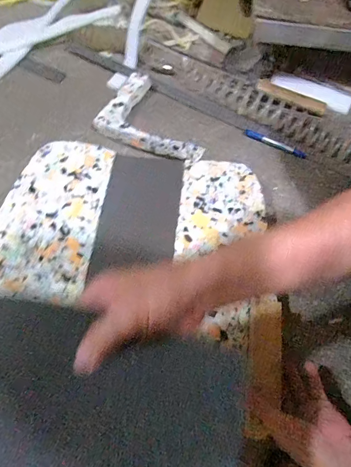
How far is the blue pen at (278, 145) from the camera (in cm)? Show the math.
Opposite edges: (244, 131), (306, 157)
True span parallel to the image plane ≈ 14.1 cm
Span in pixels = √((306 − 244)² + (157 − 131)²) = 67 px
Focal length ≈ 330 px
Distance = focal length × true span / span in pixels = 330 × 14.1 / 67 = 69.4 cm
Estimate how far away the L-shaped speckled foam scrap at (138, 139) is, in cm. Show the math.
Opposite edges: (118, 90), (200, 159)
True span parallel to the image plane ≈ 22.2 cm
Span in pixels = √((200 − 118)² + (159 − 90)²) = 107 px
Distance = focal length × true span / span in pixels = 330 × 22.2 / 107 = 68.5 cm
